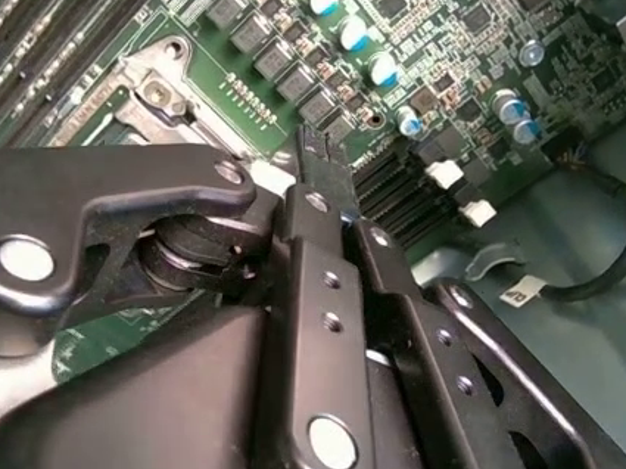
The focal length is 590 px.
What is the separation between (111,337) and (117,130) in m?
0.100

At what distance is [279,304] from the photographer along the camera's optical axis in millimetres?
90

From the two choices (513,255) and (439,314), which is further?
(513,255)

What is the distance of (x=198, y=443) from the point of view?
6.5 centimetres

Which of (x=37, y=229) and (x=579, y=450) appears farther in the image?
(x=579, y=450)

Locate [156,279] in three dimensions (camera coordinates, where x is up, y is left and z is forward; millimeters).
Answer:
(-9, 31, 113)

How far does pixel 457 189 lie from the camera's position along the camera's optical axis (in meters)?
0.200

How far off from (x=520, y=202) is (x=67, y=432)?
199 millimetres

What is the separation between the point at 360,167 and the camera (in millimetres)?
215

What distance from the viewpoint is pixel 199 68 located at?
0.633 feet

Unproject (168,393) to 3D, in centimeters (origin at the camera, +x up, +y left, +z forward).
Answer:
(-1.9, 1.7, 6.9)

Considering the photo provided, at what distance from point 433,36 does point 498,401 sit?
0.123 metres

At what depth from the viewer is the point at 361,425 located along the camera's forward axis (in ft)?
0.235

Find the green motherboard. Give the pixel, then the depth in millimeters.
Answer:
[447, 19], 190 millimeters

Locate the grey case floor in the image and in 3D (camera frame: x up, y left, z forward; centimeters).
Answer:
(623, 375), at (-3.7, -8.0, 15.5)

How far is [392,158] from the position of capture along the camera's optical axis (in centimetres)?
20.8

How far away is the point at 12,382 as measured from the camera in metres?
0.067

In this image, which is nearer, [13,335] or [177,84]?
[13,335]

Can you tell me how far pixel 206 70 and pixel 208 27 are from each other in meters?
0.014
